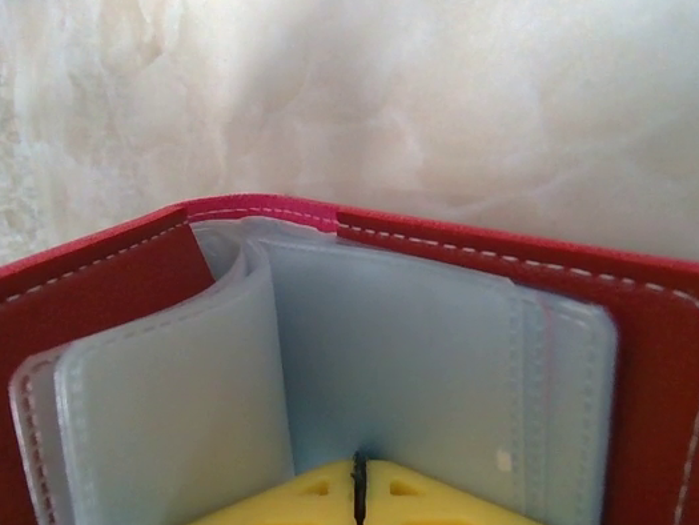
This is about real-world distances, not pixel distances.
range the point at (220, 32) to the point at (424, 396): 3.2 inches
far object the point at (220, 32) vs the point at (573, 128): the point at (220, 32)
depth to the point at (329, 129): 3.5 inches
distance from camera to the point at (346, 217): 3.3 inches
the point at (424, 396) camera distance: 3.0 inches
